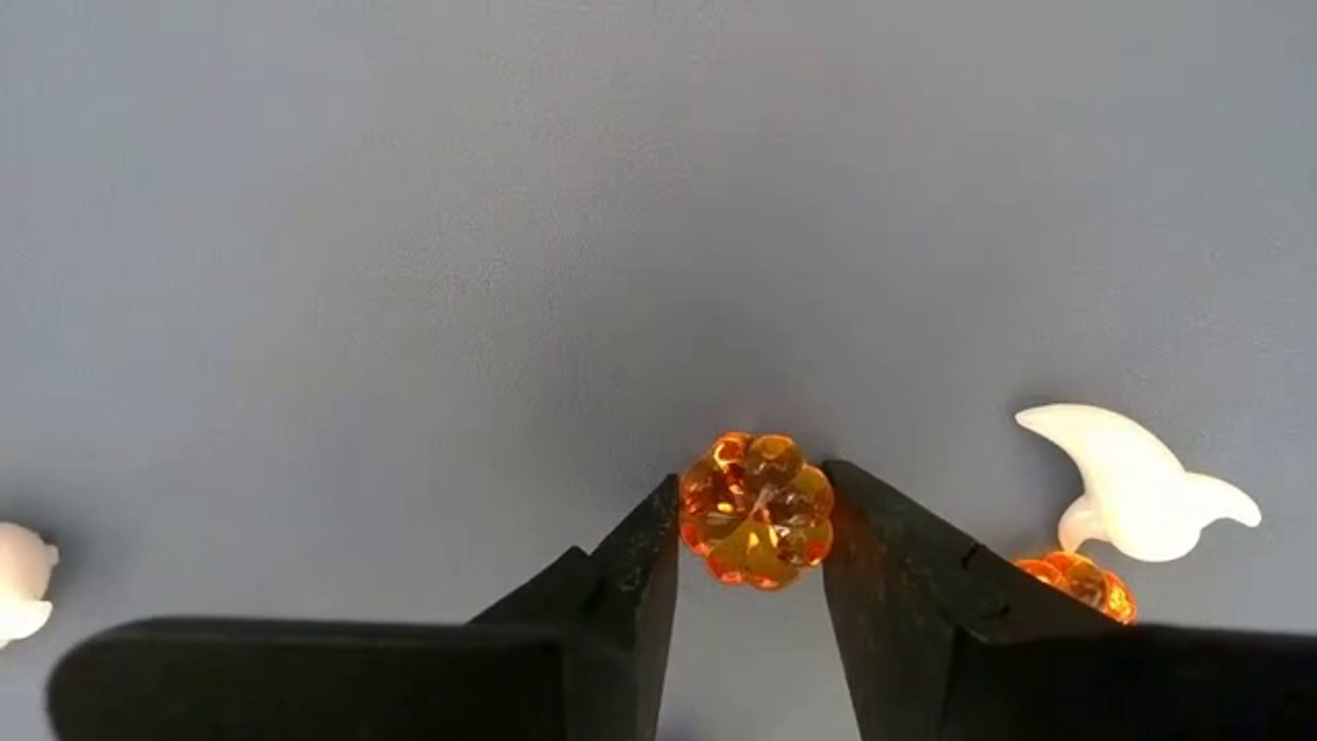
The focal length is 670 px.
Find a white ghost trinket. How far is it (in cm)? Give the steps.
Pixel: (1130, 484)
Edge pixels: (1125, 554), (1143, 426)
Size in pixels = √((1143 − 1125)² + (554 − 426)²) = 129 px
True size ≈ 2.1 cm
Distance from the camera = focal length × true size ÷ size in pixels = 670 × 2.1 ÷ 129 = 10.9 cm
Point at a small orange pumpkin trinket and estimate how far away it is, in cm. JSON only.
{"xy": [756, 507], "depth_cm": 9.7}
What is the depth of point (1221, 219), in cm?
10.7
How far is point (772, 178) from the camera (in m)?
0.100
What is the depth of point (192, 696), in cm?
3.6
